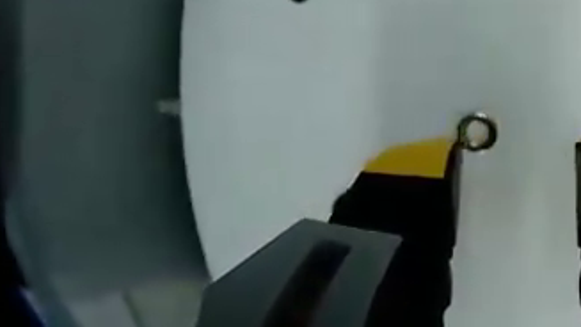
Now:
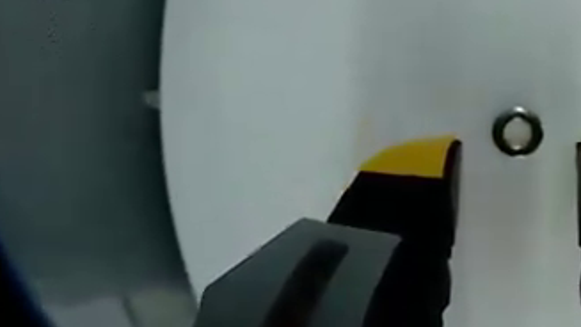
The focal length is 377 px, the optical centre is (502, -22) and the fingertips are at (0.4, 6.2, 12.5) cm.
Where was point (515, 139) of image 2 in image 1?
[474, 137]
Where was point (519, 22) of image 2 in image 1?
[480, 44]
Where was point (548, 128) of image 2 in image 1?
[501, 129]
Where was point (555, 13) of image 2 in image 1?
[509, 36]
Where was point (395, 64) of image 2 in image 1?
[381, 80]
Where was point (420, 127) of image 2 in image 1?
[407, 132]
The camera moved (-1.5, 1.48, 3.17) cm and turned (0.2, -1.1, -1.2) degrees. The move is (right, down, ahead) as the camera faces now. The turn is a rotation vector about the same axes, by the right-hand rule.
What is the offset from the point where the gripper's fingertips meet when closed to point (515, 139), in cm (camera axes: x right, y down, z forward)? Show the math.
Match in image 1: (474, 137)
Lens distortion: too large to triangulate
Estimated depth ≈ 13.4 cm
Right of the camera ≈ 0.5 cm
Down from the camera ≈ 6.1 cm
Offset = (right, down, depth) − fingertips = (0.5, 6.1, 13.4) − (0.4, 6.2, 12.5) = (0.1, -0.1, 0.9) cm
Between the fingers? maybe
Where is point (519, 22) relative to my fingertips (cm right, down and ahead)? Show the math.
Match in image 1: (480, 44)
Lens distortion: small
Corrected for the turn = (480, 44) rotated by (-0.2, 1.1, 1.2) degrees = (486, 45)
Shift in x = 486 − 519 = -33 px
Pixels from centre = 486 − 502 = -16 px
Depth = (focal length × move right − pixels from centre × move ahead) / shift = (377 × (-1.5) − (-16) × 3.17) / (-33) = (-565.5 − (-50.72)) / (-33) = -514.78 / (-33) = 15.6 cm
Right of the camera = (x − centre x) × depth / focal length = (519 − 502) × 15.6 / 377 = 0.7 cm
Down from the camera = (y − centre y) × depth / focal length = (22 − (-22)) × 15.6 / 377 = 1.8 cm
Offset = (right, down, depth) − fingertips = (0.7, 1.8, 15.6) − (0.4, 6.2, 12.5) = (0.3, -4.4, 3.1) cm
Between the fingers? no
